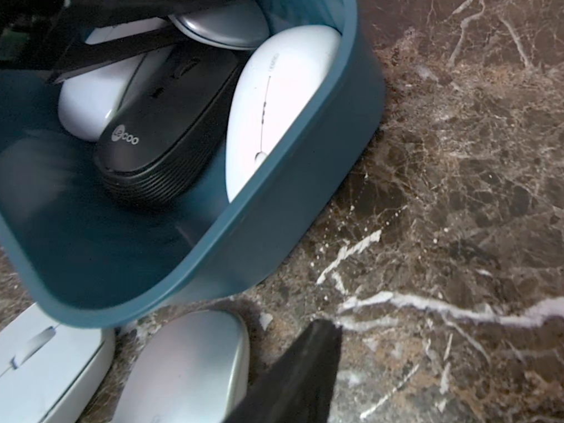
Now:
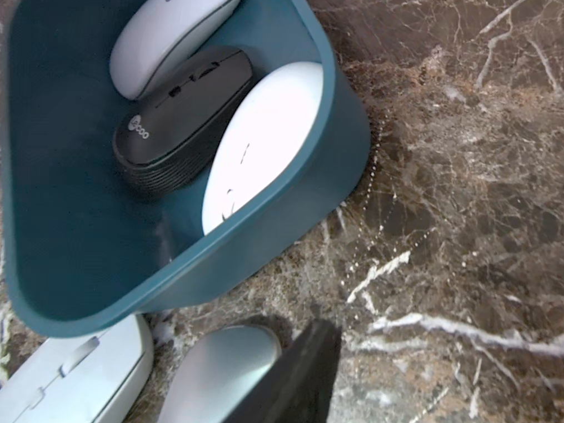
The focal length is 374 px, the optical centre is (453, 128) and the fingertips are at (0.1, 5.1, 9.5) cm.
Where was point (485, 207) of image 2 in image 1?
[457, 184]
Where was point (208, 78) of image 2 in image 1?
[191, 73]
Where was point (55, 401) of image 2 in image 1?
[6, 393]
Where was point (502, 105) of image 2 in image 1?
[474, 83]
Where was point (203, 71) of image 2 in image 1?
[184, 69]
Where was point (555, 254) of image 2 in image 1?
[526, 227]
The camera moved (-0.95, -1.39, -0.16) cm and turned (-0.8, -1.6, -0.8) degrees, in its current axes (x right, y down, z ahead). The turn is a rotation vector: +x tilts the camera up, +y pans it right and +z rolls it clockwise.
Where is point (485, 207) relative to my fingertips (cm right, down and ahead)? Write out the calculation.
Match in image 1: (457, 184)
Lens distortion: small
Without the rotation = (457, 184) rotated by (0.8, 1.6, 0.8) degrees = (467, 179)
Disparity in y = 179 − 207 = -28 px
Pixels from centre = 179 − 128 = 51 px
Depth = (focal length × move down − pixels from centre × move ahead) ÷ disparity = (374 × (-1.39) − 51 × (-0.16)) ÷ (-28) = (-519.86 − (-8.16)) ÷ (-28) = -511.7 ÷ (-28) = 18.3 cm
Right of the camera ≈ 1.6 cm
Down from the camera ≈ 3.6 cm
From the fingertips = (right, down, depth) − fingertips = (1.6, 3.6, 18.3) − (0.1, 5.1, 9.5) = (1.5, -1.5, 8.8) cm
Would the fingertips close on that exact spot? no
